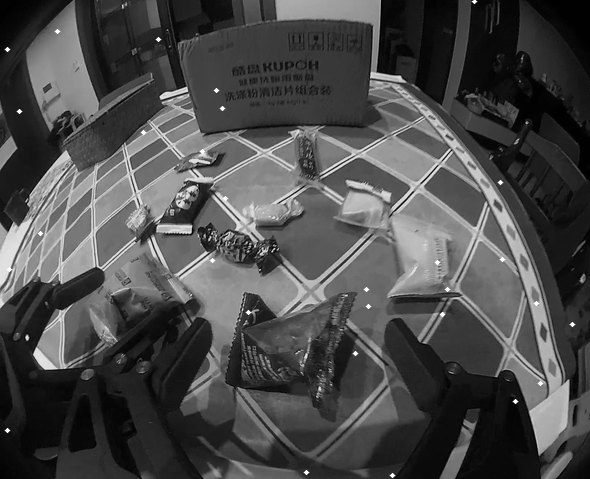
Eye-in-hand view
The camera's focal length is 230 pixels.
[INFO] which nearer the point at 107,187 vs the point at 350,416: The point at 350,416.
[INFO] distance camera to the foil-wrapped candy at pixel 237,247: 148mm.
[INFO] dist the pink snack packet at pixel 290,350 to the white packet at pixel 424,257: 94mm.
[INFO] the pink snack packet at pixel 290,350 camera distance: 92mm.
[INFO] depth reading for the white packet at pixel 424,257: 124mm.
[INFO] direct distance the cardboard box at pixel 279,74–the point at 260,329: 266mm.
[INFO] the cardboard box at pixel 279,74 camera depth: 205mm.
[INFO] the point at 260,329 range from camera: 106mm.
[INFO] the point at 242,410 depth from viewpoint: 105mm.
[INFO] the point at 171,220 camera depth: 173mm.
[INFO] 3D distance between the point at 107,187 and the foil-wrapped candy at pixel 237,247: 283mm.
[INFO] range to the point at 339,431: 95mm.
